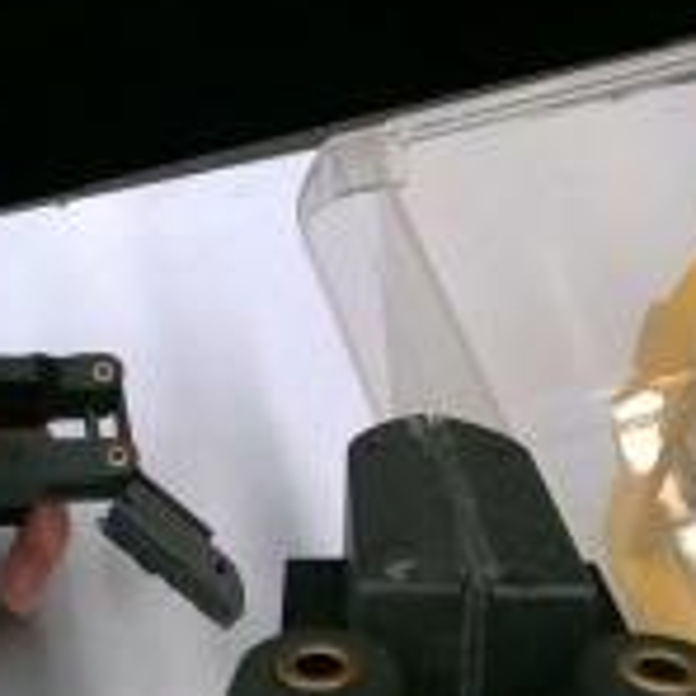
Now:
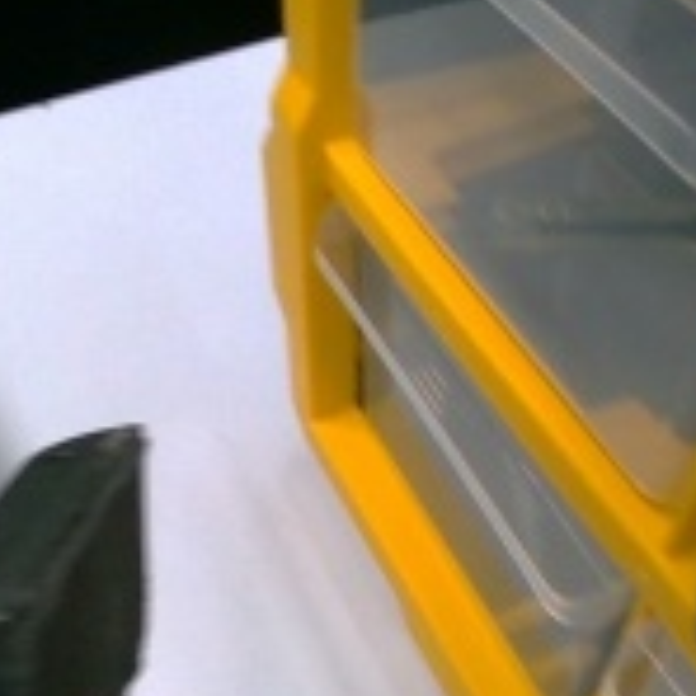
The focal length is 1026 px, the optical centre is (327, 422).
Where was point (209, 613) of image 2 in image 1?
out of view
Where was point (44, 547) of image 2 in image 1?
on the gripper
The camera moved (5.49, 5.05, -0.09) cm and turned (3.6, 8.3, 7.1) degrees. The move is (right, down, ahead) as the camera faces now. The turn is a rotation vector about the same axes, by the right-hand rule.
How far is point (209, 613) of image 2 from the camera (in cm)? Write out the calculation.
Match in image 1: out of view, so can't triangulate
Estimated depth ≈ 29.4 cm
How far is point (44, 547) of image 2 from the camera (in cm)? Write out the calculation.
Match in image 1: it moves with the camera, so can't triangulate
Estimated depth ≈ 7.7 cm
